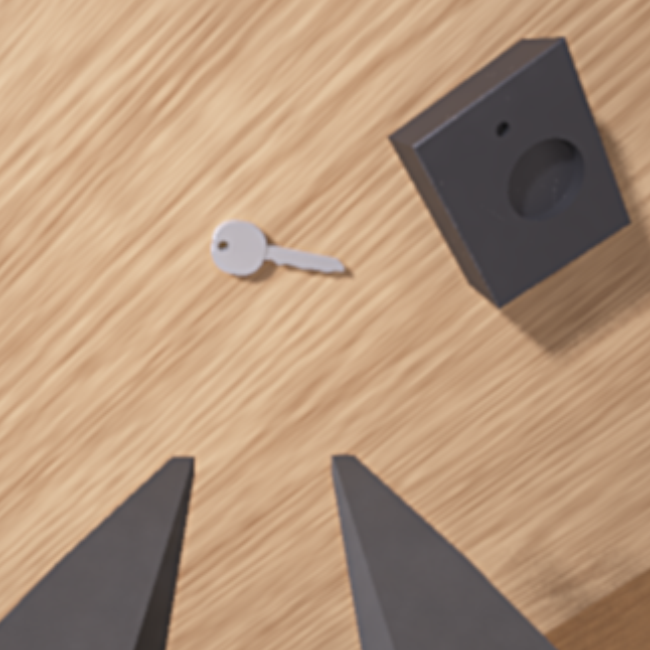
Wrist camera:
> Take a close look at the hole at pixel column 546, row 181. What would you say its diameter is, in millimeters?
27 millimetres
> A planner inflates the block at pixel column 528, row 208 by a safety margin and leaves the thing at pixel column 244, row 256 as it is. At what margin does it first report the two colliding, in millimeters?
37 millimetres
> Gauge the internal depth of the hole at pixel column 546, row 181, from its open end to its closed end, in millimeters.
6 millimetres
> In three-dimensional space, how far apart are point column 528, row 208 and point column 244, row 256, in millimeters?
100 millimetres
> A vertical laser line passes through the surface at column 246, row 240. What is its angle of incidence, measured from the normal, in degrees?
0 deg
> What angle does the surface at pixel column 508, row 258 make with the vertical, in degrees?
90 deg
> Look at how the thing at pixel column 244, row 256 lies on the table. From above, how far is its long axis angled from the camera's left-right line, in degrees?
16 deg
